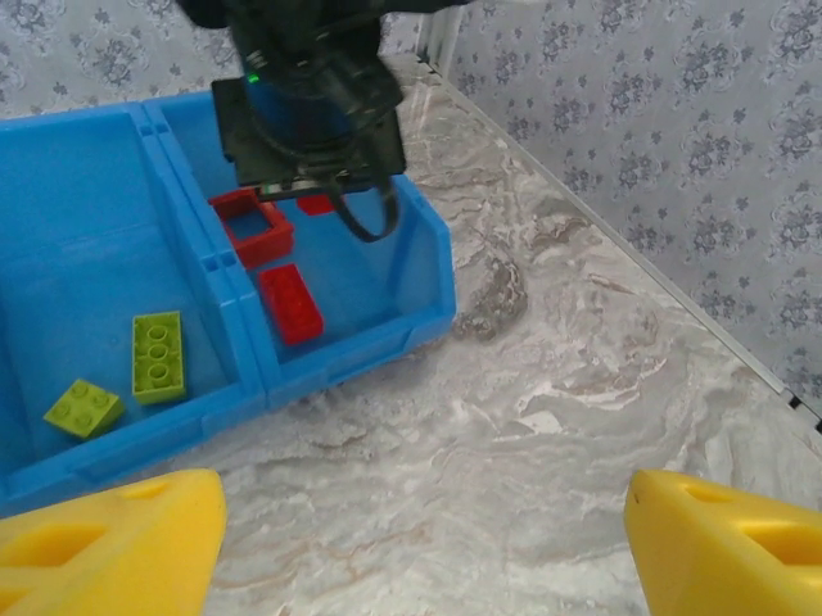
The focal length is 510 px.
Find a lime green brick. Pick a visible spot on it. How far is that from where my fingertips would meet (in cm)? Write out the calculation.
Where the fingertips would meet: pixel (424, 498), depth: about 9.3 cm
Lime green brick: pixel (158, 377), depth: about 35.3 cm
Ahead = object depth - fingertip depth = 35.3 - 9.3 = 26.0 cm
Right of the fingertips: about -18.4 cm
Down from the fingertips: about 1.4 cm
Straight-line distance = sqrt(ahead^2 + right^2 + down^2) = sqrt(26.0^2 + (-18.4)^2 + 1.4^2) = 31.9 cm
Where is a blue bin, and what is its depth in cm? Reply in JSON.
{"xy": [112, 236], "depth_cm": 42.6}
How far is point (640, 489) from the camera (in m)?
0.087
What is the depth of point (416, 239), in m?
0.376
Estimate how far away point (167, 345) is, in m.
0.364
